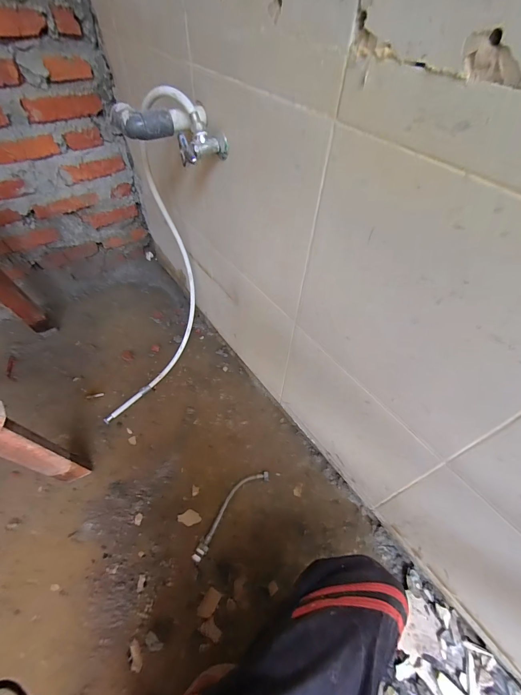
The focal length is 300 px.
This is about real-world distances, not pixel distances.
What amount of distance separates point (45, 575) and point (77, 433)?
30.8cm

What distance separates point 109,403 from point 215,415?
0.307 m

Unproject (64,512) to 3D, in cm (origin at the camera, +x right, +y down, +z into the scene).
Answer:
(-44.9, 37.7, 69.3)

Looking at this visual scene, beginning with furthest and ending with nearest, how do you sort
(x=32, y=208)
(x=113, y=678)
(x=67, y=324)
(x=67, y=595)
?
1. (x=67, y=324)
2. (x=32, y=208)
3. (x=67, y=595)
4. (x=113, y=678)

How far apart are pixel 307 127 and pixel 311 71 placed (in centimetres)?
5.1

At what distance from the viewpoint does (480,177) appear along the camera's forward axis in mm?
256

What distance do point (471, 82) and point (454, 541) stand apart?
0.608 metres

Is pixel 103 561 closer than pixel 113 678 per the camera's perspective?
No

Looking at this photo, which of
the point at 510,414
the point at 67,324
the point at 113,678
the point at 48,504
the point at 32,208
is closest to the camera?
the point at 510,414

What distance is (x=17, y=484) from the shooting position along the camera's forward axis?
0.715 meters

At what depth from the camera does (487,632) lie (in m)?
0.535

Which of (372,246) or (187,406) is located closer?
(372,246)

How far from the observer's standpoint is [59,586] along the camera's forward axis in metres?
0.612

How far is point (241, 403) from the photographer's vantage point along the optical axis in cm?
89.5

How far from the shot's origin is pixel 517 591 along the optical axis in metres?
0.440

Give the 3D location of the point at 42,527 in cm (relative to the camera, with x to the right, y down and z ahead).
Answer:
(-48.3, 39.8, 67.1)

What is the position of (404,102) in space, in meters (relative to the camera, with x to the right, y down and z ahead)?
(0.131, -0.222, 0.274)

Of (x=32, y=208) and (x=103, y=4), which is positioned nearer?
(x=103, y=4)

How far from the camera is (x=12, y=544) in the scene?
64.5 cm

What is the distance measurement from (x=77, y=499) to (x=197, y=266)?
671 mm

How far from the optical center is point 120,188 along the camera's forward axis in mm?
1016

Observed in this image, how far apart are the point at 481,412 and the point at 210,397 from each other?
68.7 cm

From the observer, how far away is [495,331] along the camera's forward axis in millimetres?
301
